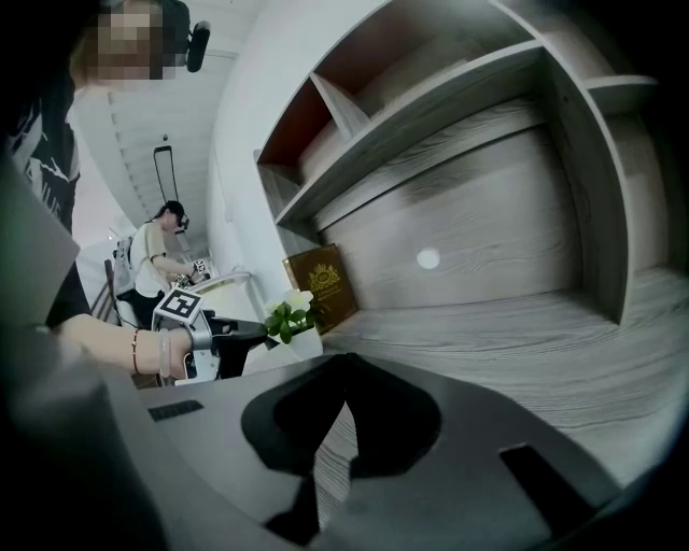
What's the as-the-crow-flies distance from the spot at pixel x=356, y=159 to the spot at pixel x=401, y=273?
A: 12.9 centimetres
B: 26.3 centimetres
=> B
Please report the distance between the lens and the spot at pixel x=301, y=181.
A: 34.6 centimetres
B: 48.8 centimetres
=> B
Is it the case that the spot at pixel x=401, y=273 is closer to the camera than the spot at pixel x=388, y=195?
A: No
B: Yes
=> A
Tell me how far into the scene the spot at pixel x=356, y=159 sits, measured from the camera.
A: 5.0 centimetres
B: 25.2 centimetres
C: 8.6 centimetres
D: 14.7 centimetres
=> B
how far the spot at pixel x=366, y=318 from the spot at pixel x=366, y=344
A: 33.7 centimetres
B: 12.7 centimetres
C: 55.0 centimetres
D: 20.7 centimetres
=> B
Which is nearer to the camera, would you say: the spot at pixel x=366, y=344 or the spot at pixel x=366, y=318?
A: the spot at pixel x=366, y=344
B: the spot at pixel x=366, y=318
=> A
